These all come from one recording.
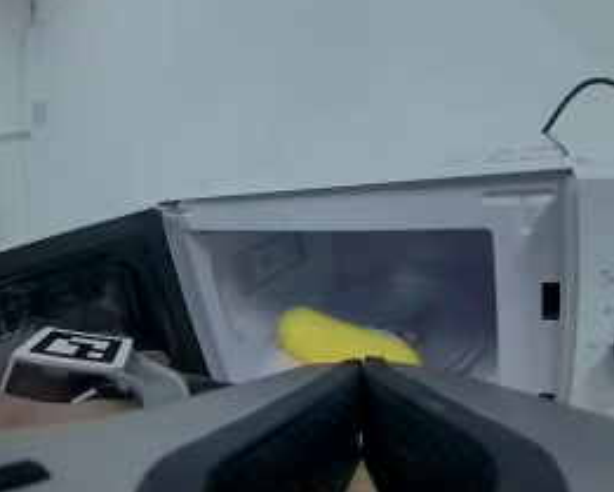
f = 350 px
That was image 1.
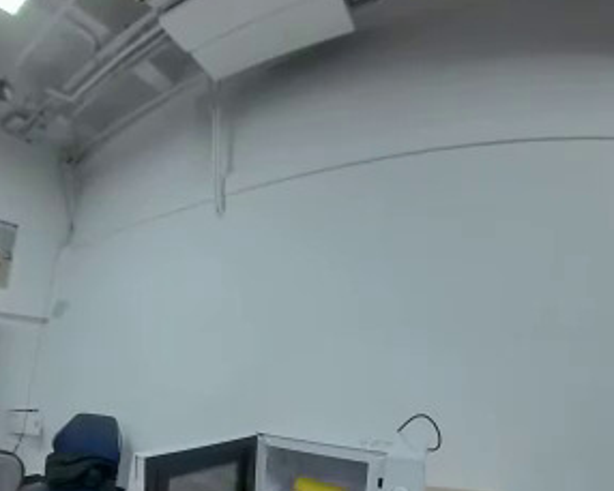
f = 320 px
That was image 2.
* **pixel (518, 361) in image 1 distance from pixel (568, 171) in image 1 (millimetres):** 114
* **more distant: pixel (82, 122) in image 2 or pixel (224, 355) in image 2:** pixel (82, 122) in image 2
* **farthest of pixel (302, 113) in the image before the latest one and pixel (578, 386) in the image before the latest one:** pixel (302, 113) in the image before the latest one
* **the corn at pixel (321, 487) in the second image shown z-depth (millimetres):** 673
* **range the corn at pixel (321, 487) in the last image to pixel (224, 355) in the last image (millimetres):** 858
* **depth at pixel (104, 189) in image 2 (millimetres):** 2294
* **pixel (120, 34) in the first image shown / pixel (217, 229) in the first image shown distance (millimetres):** 1355
